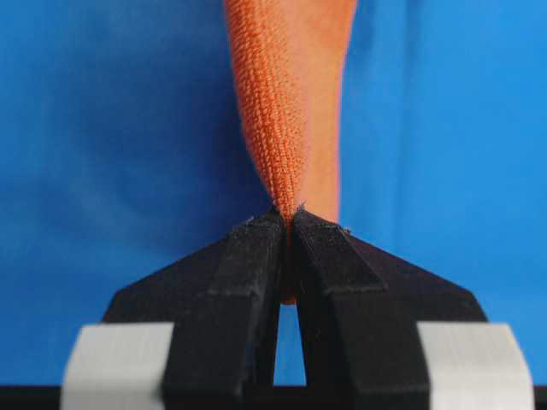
I'd like the distance from the camera to pixel x=481, y=139. Answer in inches.
12.2
Tell me the distance from the viewpoint to pixel x=123, y=193. Answer in inches.
10.7
Camera distance of pixel x=206, y=199, in inches?
10.9
Calculate the distance from pixel x=206, y=199 to pixel x=467, y=242. Answer in inches.
5.7
Along the viewing direction, how far away is pixel x=114, y=86, in inches?
11.0
Need depth of pixel x=467, y=242 from the camera. Answer in inches.
11.8
